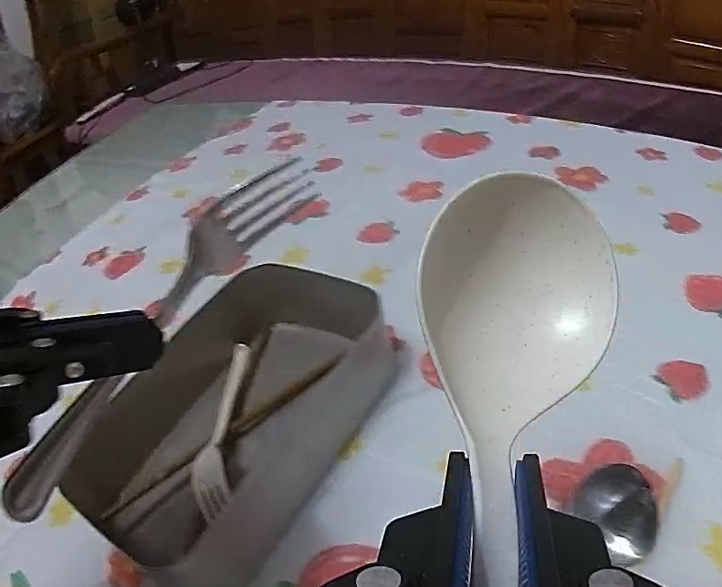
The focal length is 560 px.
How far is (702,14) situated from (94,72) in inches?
71.48

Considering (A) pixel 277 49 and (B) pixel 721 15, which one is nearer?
(B) pixel 721 15

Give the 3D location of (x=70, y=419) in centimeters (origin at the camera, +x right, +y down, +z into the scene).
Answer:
(-11.6, 4.5, 19.6)

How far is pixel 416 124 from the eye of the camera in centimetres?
69.2

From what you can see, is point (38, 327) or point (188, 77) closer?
point (38, 327)

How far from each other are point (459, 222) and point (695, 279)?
0.33m

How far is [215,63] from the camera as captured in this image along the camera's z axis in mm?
1818

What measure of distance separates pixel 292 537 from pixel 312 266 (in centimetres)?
24.7

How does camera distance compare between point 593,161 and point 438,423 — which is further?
point 593,161

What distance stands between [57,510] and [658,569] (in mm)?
370

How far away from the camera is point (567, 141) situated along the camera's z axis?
590 mm

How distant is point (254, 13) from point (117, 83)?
538 mm

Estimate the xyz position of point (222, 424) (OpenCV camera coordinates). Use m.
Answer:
(-0.087, 0.078, 0.332)

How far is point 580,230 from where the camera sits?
0.449 ft

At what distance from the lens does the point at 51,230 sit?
70.6 centimetres

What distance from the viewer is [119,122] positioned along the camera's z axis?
1.44m

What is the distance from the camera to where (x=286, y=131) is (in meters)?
0.76

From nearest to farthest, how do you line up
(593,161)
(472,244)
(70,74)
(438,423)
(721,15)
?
(472,244) < (438,423) < (593,161) < (721,15) < (70,74)

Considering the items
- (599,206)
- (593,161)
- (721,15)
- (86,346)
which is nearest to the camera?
(86,346)

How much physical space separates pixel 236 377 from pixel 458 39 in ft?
3.97

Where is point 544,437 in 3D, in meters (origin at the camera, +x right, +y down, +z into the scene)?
(0.102, 0.082, 0.298)

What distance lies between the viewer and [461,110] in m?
0.71

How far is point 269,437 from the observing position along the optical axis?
0.34 metres
